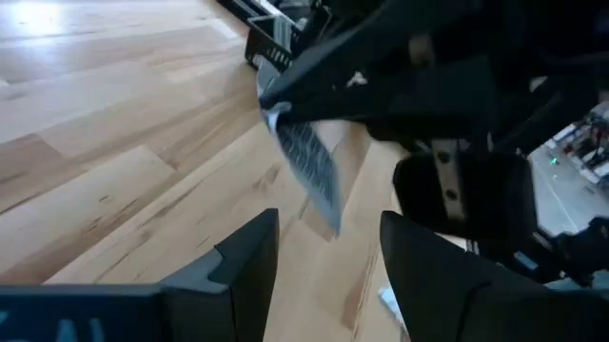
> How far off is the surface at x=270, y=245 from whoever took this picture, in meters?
0.088 metres.
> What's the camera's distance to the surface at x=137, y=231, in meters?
Roughly 0.199 metres from the viewpoint.
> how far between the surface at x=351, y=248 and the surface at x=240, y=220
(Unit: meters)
About 0.114 metres.
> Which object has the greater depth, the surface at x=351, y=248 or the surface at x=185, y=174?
The surface at x=351, y=248, by depth.
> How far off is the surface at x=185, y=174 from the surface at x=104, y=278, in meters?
I'd say 0.099 metres.
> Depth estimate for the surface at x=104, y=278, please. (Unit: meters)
The camera is 0.171 metres from the surface at x=104, y=278.
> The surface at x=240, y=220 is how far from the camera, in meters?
0.249 metres from the camera.
